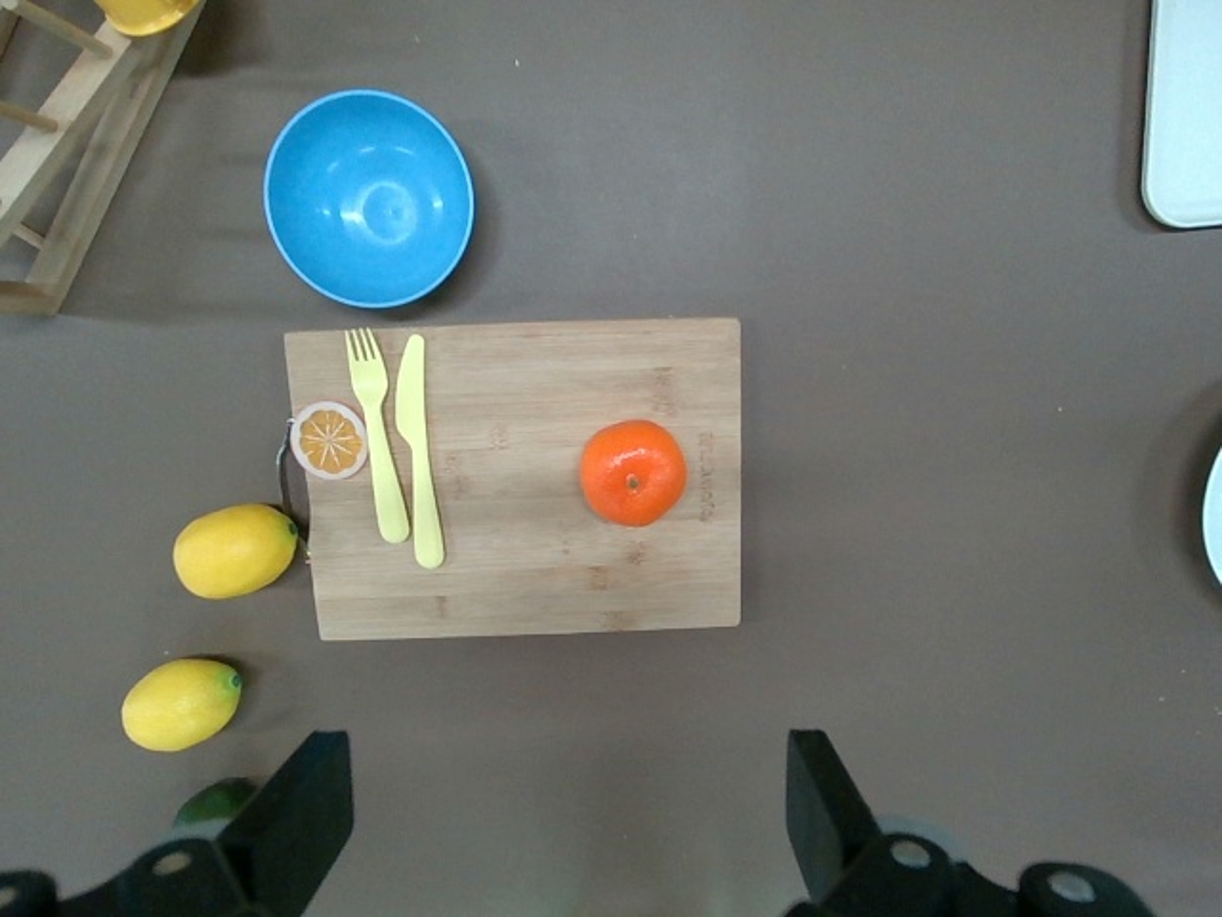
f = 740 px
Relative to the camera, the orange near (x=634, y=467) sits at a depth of 0.496 m.
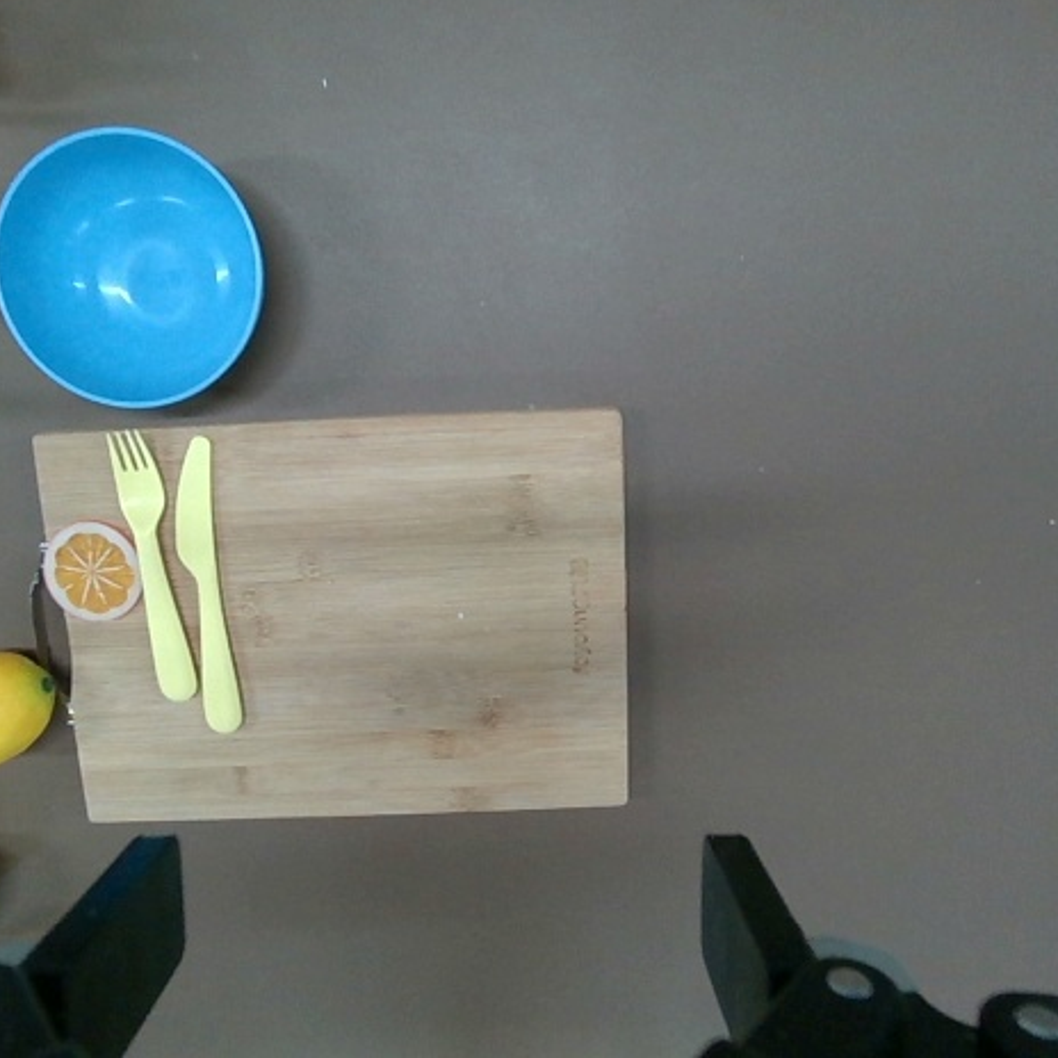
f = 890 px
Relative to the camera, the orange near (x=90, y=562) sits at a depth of 0.498 m.
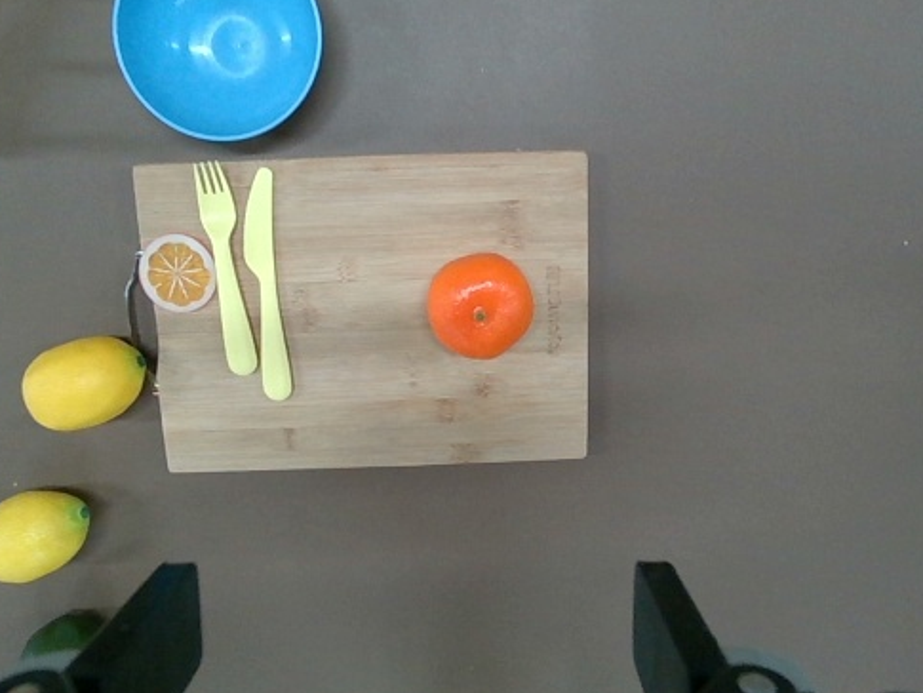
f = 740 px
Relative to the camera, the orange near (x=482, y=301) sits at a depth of 0.496 m.
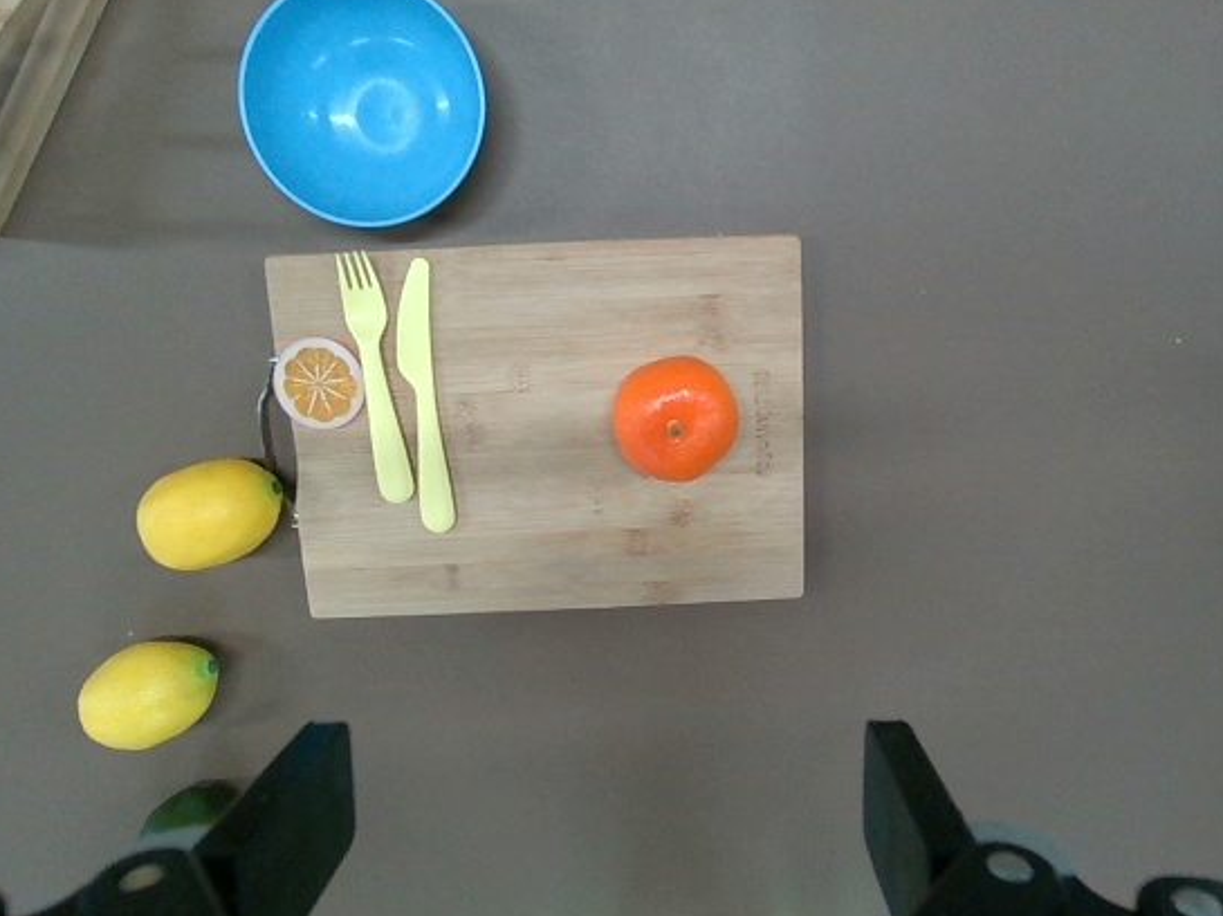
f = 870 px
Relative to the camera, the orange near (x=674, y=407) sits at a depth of 0.496 m.
